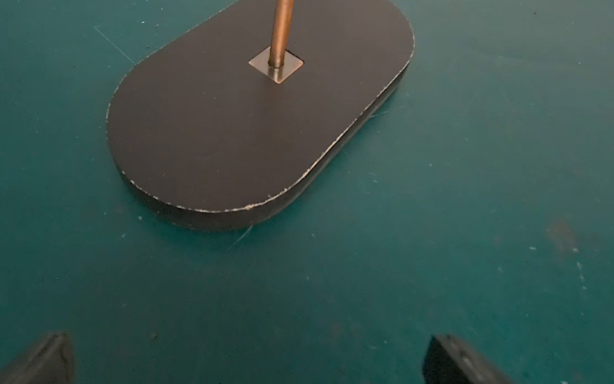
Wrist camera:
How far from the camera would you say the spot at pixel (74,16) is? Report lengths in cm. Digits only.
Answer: 23.8
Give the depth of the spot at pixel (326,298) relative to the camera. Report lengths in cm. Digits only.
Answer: 17.4
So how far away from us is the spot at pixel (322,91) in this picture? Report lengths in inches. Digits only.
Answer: 8.3
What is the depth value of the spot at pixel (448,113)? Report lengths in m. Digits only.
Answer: 0.243
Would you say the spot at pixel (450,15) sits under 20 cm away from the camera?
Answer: no
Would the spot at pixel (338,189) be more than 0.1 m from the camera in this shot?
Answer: yes
